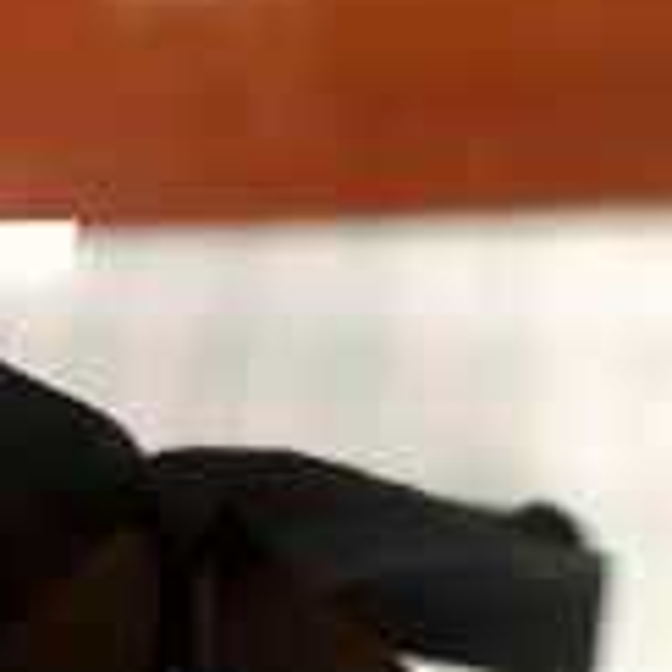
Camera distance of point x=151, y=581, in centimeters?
About 16.7cm

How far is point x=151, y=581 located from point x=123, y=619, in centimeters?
About 1.8cm

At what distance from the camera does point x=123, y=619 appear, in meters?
About 0.149m

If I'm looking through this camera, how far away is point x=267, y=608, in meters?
About 0.155m

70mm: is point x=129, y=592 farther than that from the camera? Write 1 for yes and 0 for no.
1

